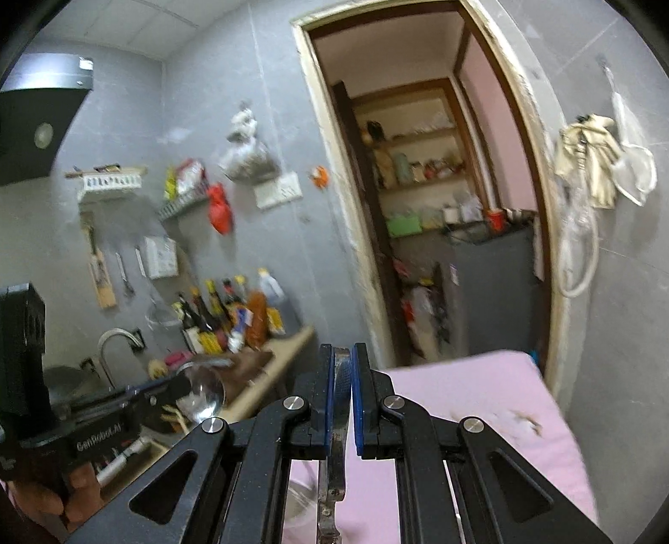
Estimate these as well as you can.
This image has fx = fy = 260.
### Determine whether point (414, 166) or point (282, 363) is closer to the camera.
Point (282, 363)

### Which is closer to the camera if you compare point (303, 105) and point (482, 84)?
Point (303, 105)

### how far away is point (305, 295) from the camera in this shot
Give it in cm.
92.2 cm

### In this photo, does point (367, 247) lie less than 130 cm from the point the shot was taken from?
Yes

